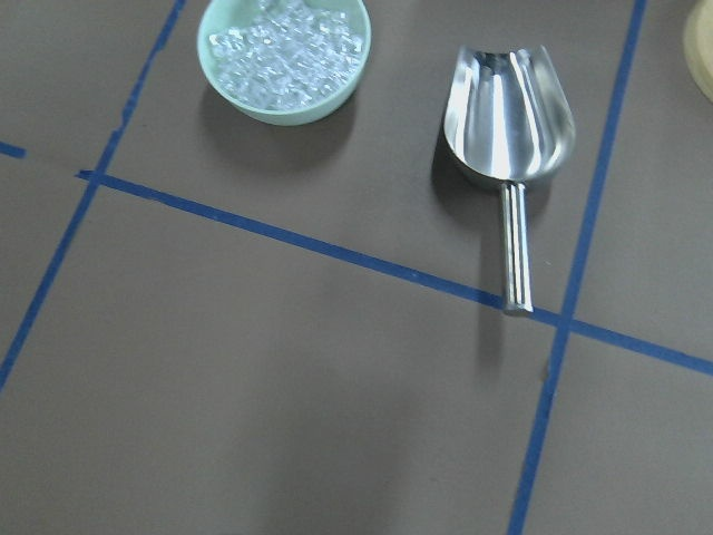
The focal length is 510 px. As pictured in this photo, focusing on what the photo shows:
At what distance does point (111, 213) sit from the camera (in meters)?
0.436

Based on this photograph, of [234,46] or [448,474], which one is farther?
[234,46]

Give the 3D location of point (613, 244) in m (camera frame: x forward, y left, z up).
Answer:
(0.403, -0.200, 0.017)

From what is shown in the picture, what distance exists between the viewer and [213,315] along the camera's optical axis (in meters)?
0.407

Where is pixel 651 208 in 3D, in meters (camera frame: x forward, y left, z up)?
(0.408, -0.233, 0.045)

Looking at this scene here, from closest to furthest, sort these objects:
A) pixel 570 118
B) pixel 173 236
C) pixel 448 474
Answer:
1. pixel 448 474
2. pixel 570 118
3. pixel 173 236

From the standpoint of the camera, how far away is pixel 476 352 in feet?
1.272

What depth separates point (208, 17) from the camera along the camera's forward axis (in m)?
0.427

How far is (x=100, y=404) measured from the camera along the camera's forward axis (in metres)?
0.394

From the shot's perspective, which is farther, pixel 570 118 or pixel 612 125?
pixel 612 125

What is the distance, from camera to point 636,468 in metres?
0.360

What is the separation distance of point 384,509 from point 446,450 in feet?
0.195

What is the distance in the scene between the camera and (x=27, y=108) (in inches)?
18.45

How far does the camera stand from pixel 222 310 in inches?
16.08

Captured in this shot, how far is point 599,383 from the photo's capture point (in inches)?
14.80

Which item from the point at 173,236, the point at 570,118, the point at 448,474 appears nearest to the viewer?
the point at 448,474

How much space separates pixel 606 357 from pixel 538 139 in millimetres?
170

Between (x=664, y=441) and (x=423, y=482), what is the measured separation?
172 millimetres

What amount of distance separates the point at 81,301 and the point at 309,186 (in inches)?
8.14

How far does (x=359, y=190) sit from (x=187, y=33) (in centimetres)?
22.8

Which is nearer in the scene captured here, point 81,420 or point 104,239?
point 81,420

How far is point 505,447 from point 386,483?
0.292 ft

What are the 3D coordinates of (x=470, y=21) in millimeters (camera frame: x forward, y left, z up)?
(464, -102, 220)
